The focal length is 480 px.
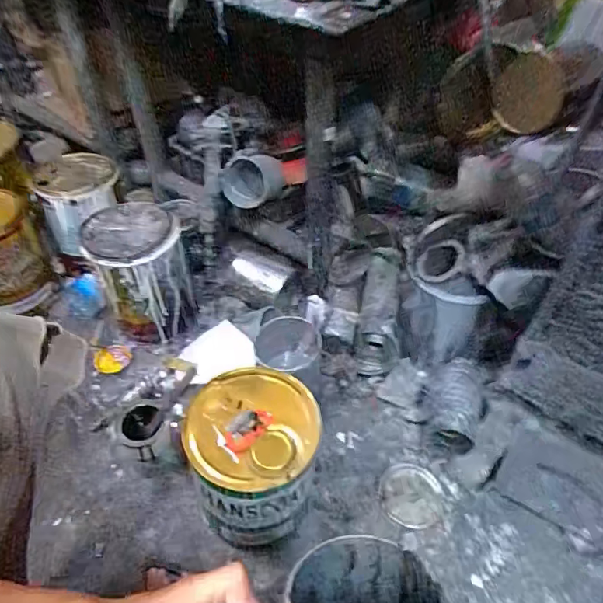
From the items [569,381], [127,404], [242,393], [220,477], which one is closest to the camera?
[220,477]

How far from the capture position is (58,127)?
50.61 inches

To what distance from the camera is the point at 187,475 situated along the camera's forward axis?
73.6cm

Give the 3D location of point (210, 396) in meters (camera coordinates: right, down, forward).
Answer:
(-0.114, 0.120, 0.613)

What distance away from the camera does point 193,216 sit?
3.115 ft

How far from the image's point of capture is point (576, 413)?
2.316 feet

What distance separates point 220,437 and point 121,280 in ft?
1.197

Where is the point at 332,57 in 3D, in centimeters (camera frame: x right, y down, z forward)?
(4.6, -35.6, 70.2)

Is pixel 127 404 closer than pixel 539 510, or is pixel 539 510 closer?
pixel 539 510

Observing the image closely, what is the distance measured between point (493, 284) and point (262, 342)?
0.365m

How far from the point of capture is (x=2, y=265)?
0.856 metres

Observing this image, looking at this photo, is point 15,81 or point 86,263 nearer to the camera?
point 86,263

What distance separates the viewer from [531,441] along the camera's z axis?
736mm

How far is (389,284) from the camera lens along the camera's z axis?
81.1 cm

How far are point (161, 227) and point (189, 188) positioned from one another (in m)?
0.271

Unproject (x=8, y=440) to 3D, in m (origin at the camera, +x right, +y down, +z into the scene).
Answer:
(-0.230, 0.109, 0.382)

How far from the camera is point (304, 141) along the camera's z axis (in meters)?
0.817

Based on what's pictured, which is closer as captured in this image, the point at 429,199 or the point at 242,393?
the point at 242,393

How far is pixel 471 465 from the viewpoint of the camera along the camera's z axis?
0.728 meters

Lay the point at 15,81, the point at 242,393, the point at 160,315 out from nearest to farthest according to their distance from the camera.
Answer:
the point at 242,393
the point at 160,315
the point at 15,81

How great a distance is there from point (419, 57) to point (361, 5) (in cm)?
25.5

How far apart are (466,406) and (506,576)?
0.226m

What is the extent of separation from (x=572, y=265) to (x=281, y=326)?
0.418m
